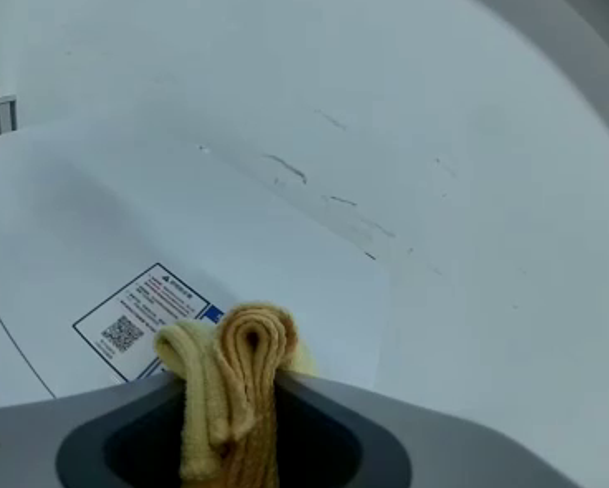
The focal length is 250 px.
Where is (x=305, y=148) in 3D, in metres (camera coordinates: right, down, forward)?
(0.005, -0.149, 0.384)

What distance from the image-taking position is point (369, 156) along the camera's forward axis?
1.202 ft

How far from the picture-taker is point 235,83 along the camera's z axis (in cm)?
36.2

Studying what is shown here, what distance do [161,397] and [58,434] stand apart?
0.115 ft

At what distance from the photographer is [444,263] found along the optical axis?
0.40m

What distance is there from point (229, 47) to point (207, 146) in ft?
0.58

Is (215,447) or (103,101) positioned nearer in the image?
(215,447)

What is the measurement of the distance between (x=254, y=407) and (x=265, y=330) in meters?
0.03

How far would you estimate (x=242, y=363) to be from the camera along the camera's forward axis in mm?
90

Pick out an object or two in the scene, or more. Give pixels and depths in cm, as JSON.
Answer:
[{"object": "cloth", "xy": [250, 349], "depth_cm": 9.5}]

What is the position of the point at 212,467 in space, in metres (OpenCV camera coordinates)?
(-0.027, 0.079, 0.066)

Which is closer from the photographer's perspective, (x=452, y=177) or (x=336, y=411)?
(x=336, y=411)

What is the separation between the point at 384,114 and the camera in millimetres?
336

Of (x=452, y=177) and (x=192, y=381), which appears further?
(x=452, y=177)

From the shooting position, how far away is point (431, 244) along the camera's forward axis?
1.297 ft

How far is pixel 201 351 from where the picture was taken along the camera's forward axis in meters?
0.09

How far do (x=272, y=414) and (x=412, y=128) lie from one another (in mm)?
373

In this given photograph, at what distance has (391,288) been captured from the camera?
0.45 m
